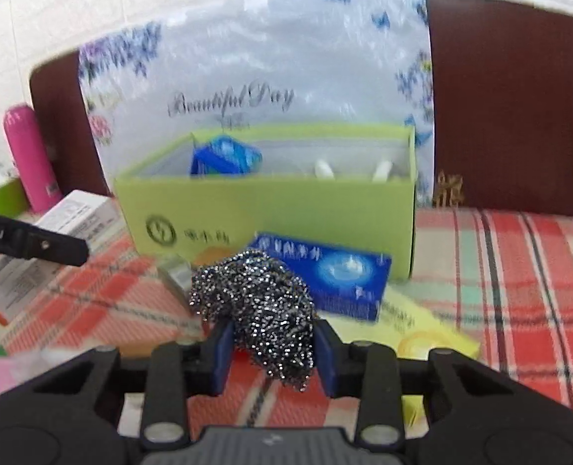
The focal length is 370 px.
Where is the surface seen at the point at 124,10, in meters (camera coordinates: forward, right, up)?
(0.423, -0.230, 0.322)

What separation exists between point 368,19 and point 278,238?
25.1 centimetres

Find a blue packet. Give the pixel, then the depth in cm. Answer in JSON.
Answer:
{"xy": [226, 157], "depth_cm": 35.5}

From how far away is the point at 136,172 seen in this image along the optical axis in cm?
36.5

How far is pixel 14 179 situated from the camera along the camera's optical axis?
0.53 meters

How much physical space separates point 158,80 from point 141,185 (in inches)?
7.76

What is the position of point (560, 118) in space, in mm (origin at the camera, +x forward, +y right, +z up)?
(313, 306, 128)

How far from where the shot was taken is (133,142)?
1.630 feet

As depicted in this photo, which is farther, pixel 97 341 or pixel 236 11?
pixel 236 11

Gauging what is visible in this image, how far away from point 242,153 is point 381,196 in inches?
6.61

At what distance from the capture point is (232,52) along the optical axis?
0.40 m

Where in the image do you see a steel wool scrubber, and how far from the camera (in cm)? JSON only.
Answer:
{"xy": [258, 308], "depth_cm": 13.7}

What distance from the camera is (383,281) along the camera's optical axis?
0.799ft

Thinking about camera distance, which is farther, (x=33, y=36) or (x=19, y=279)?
(x=33, y=36)

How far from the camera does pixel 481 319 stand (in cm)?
24.6

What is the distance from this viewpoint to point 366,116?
0.39 metres

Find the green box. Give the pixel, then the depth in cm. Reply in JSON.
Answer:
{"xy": [271, 209], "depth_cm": 29.3}

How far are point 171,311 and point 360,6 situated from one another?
35.4 centimetres

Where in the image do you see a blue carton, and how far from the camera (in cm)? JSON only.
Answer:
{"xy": [330, 276], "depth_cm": 25.2}

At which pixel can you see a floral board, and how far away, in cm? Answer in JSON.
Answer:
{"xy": [261, 80], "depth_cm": 40.3}

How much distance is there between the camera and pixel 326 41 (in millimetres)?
360

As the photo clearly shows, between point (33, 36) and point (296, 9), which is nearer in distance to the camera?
point (296, 9)
